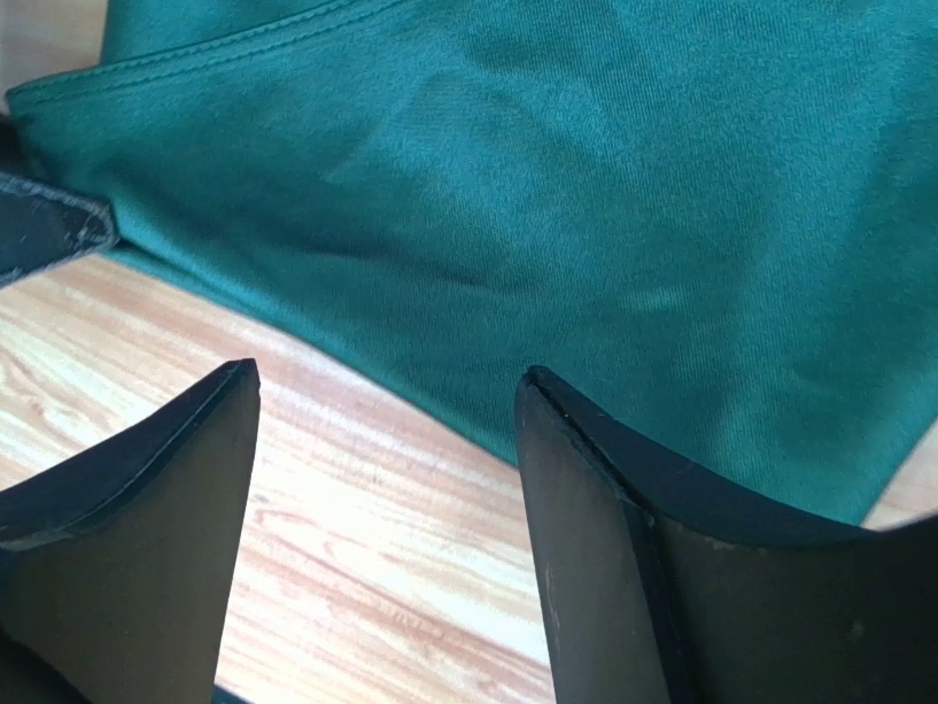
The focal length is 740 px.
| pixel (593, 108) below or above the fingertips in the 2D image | above |
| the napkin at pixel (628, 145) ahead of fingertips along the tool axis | 5.2 cm |
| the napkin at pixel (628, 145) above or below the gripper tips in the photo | above |
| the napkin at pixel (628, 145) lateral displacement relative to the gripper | right 5.6 cm |
